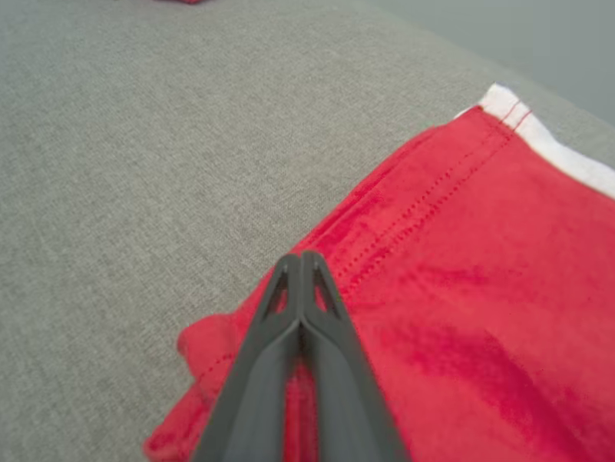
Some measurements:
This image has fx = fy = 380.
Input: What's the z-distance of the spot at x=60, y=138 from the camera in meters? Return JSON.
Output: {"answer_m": 0.171}
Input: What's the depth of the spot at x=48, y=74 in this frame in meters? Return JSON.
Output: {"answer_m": 0.201}
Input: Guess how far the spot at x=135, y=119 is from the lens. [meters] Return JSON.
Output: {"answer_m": 0.181}
